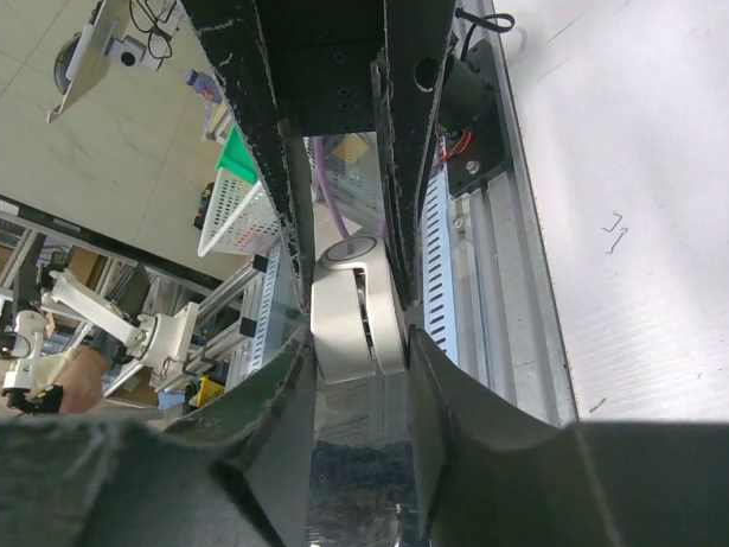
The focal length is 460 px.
Of the two, the surface at (159, 320) and the surface at (695, 201), which is closest to the camera? It looks like the surface at (695, 201) is nearer.
Need the closer of the surface at (108, 218) and the surface at (675, 368) to the camera. I'd say the surface at (675, 368).
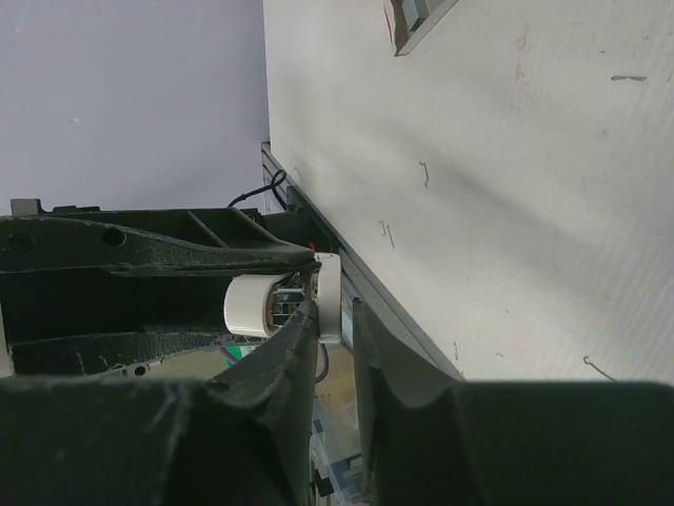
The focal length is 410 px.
Of the two, the surface at (76, 100) and the surface at (524, 125), which is closest to the camera? It looks like the surface at (524, 125) is nearer.
Need the closer of the surface at (647, 52) and the surface at (226, 73) to the camera. I'd say the surface at (647, 52).
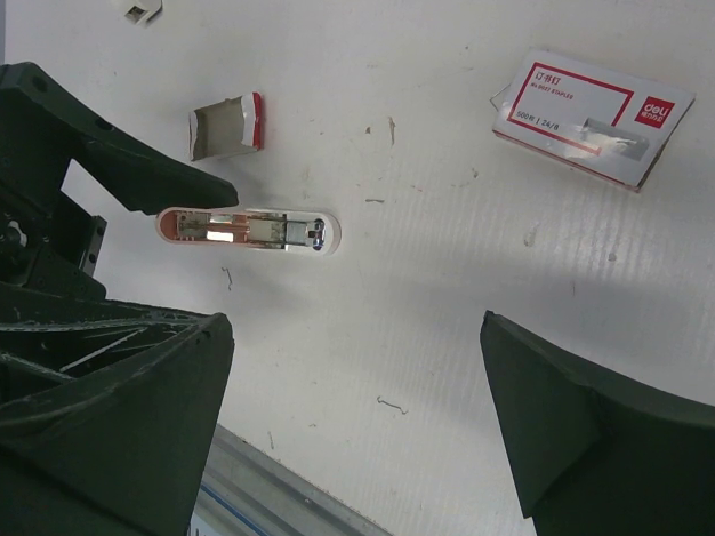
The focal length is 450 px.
Of the two, the surface at (322, 199) and the surface at (103, 250), which is closest to the camera? It looks like the surface at (322, 199) is nearer.
Need the closer of the surface at (680, 135) and the surface at (29, 261) to the camera. I'd say the surface at (680, 135).
